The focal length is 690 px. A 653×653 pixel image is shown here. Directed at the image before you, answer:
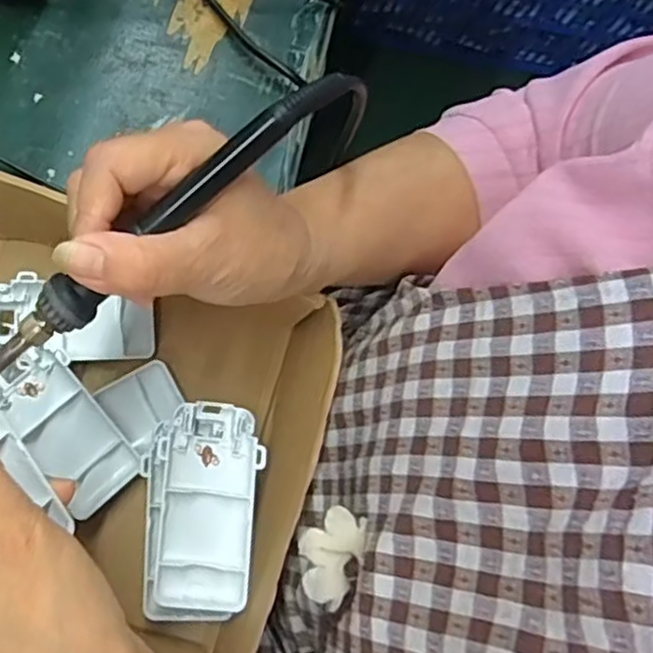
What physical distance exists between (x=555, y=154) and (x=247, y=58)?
0.203m

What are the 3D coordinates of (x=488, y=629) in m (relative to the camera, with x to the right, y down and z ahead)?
(0.047, 0.098, 0.265)

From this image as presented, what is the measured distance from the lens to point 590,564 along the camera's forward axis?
0.244m

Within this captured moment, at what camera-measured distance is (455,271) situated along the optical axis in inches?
12.49

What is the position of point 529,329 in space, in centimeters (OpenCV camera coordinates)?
(6.9, -0.2, 28.7)

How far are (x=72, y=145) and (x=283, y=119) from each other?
0.709 ft

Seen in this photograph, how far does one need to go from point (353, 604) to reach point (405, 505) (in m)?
0.047

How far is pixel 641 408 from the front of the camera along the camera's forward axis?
0.251 m

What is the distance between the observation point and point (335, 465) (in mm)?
368

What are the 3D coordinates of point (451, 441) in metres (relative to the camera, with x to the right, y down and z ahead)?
(0.042, 0.042, 0.294)

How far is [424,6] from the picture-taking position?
1251 millimetres

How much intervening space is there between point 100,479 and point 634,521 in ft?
0.776

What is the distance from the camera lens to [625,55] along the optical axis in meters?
0.386

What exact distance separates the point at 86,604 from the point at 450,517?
138 millimetres

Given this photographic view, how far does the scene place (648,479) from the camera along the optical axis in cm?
24.4

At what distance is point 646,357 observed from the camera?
255 millimetres

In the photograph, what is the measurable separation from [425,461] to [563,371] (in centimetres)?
6.3

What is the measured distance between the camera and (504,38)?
132.5 cm
